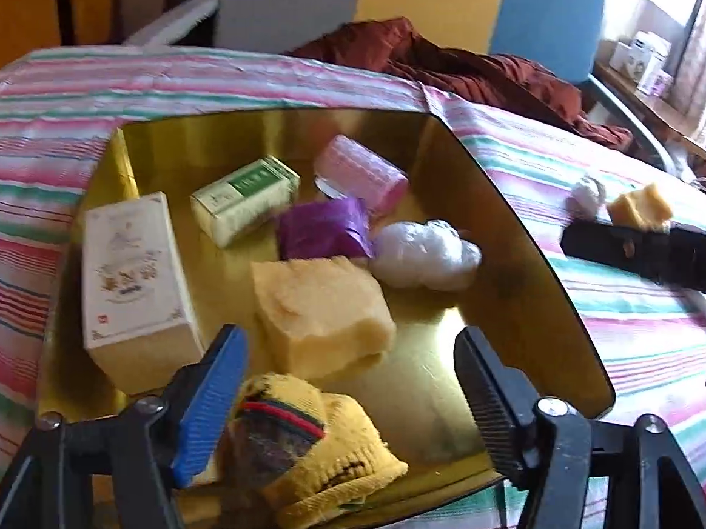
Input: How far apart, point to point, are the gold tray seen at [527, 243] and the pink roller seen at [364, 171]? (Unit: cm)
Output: About 12.7 centimetres
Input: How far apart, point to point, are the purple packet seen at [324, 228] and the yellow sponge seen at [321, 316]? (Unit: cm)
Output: About 6.8 centimetres
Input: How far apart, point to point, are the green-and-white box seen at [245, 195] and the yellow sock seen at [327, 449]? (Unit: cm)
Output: About 16.9 centimetres
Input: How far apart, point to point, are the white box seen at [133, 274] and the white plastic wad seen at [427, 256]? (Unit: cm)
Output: About 16.5 centimetres
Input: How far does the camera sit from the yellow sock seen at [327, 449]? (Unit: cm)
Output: About 12.3 centimetres
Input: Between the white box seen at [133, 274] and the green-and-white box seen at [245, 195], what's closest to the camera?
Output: The white box
